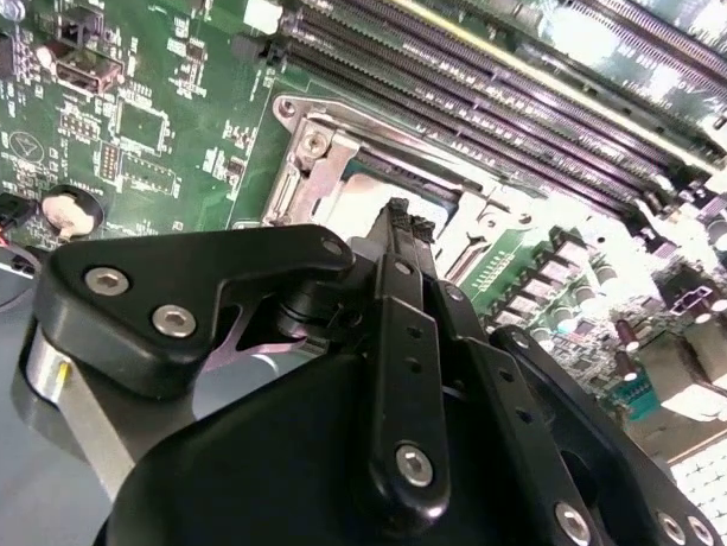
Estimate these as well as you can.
Query: For this photo, is the surface at (476, 133) or the surface at (512, 340) closer to the camera?
Result: surface at (512, 340)
Query: From this vantage point, how far off is the surface at (110, 399), in mm?
Result: 68
Query: farther from camera: the surface at (321, 500) or the surface at (229, 83)?
Result: surface at (229, 83)
Query: 300 mm — is the surface at (414, 82) closer than that to the camera?
Result: yes
Query: What's the range from the camera to the surface at (196, 286), in mm?
Result: 80
Query: Tell me the distance between the surface at (229, 83) and the surface at (321, 500). I need it in mm.
Result: 134
Query: Estimate the true distance between the surface at (196, 286) and the surface at (476, 133). I need it in mm.
Result: 108
